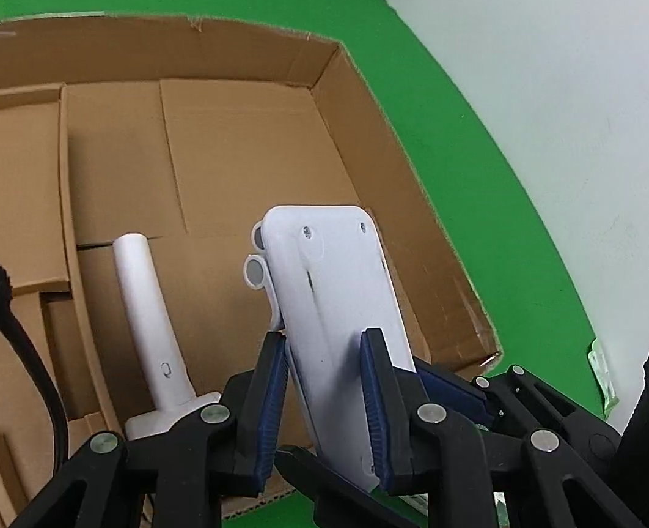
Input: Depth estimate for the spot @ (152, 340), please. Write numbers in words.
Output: nineteen centimetres
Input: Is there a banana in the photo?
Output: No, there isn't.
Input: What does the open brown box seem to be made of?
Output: Cardboard.
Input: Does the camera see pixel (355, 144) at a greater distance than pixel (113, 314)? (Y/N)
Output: Y
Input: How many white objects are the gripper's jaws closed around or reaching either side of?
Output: There is one white object between the jaws.
